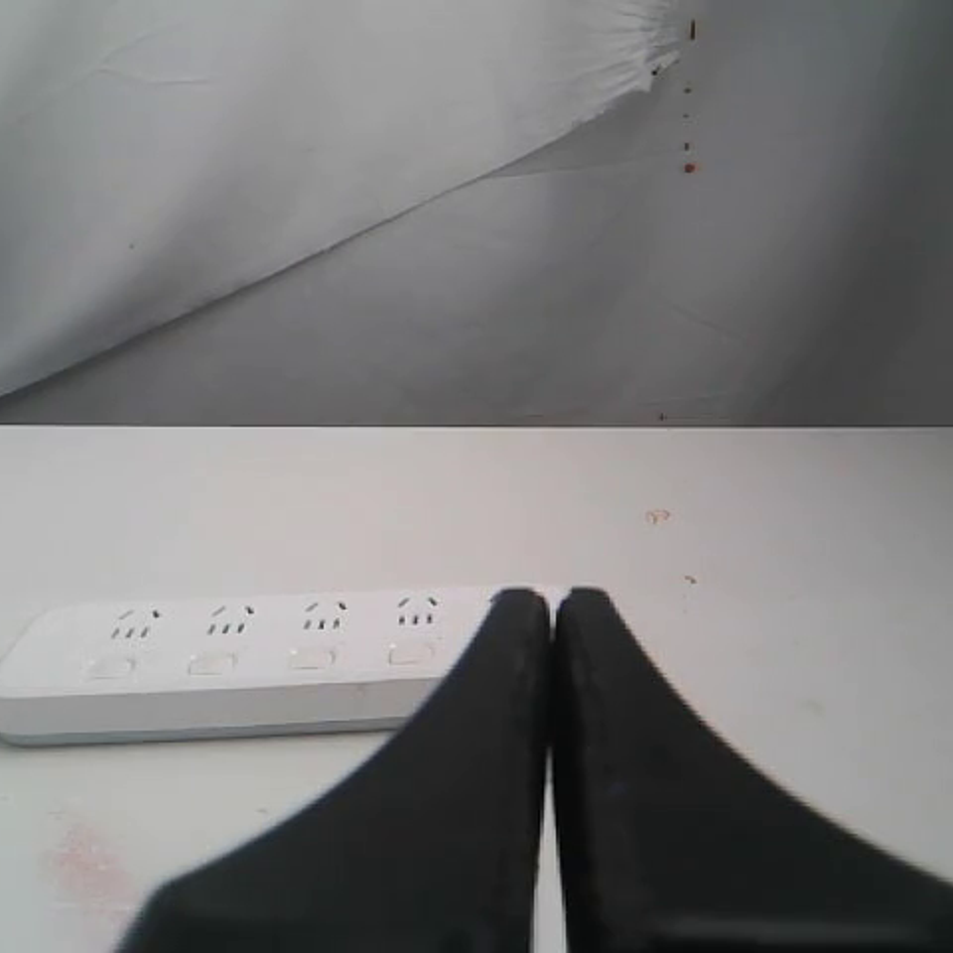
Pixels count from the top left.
1. tool tip to the power strip, distance please
Give it in millimetres.
320 mm.
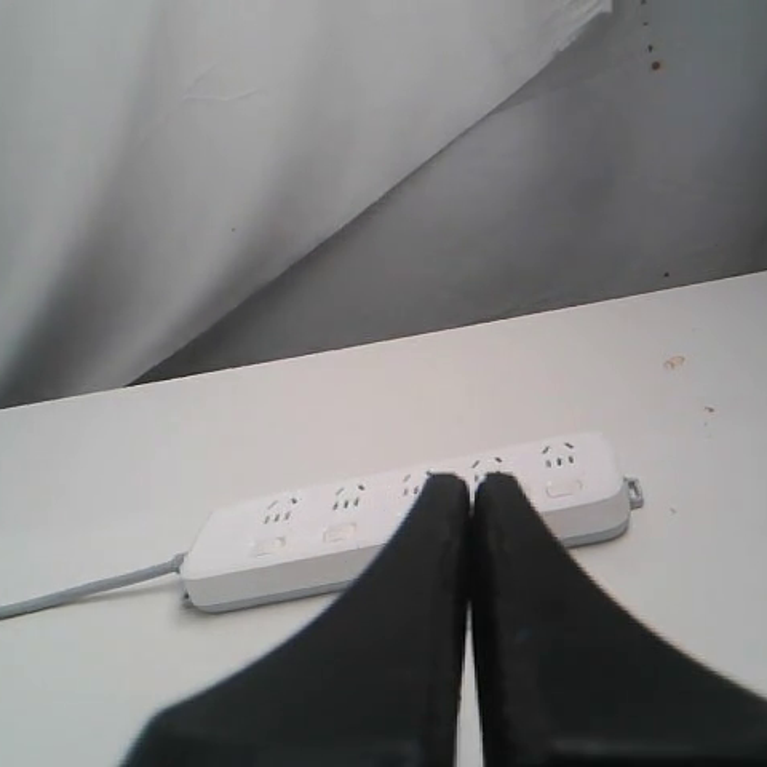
2. tool tip to the power strip, distance please
Give it in millimetres.
328 mm.
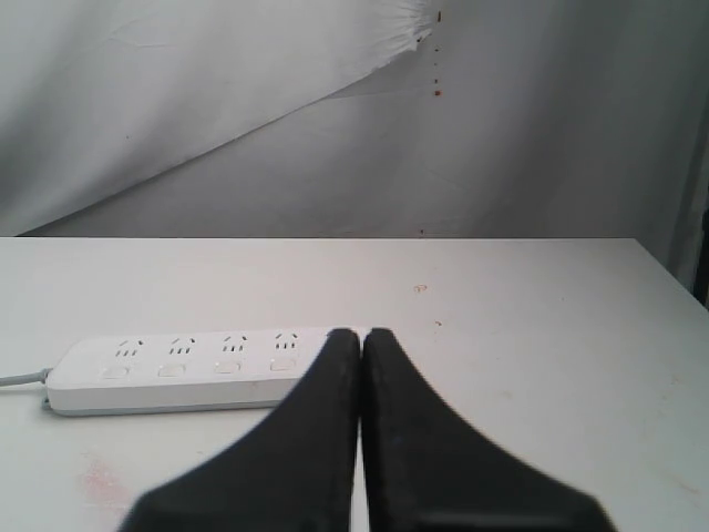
3. tool tip to the power strip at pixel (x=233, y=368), distance please
Give it in millimetres.
308 mm.
